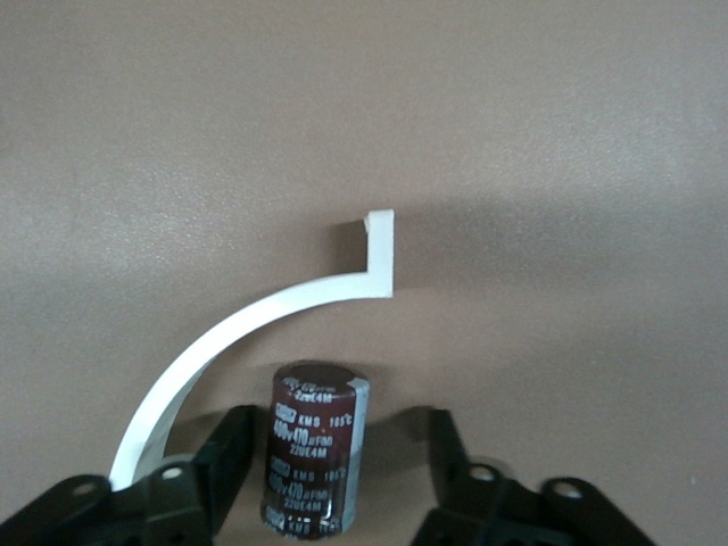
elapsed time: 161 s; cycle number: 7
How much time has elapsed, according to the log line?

The elapsed time is 161 s.

How far is the dark brown electrolytic capacitor seen at <315, 449> from where the picture was taken?

Approx. 12.6 centimetres.

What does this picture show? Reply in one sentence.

Two black gripper fingers are on either side of a dark brown cylindrical capacitor on a plain greyish-brown surface, with a curved white piece beside it.

Calculate the distance from the surface at <132, 69> to the dark brown electrolytic capacitor seen at <315, 449>.

Approx. 13.2 centimetres.

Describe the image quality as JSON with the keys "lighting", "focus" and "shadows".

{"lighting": "dim and uneven, with a soft sheen on the surface", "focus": "slightly soft, with a little grain", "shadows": "soft but visible"}

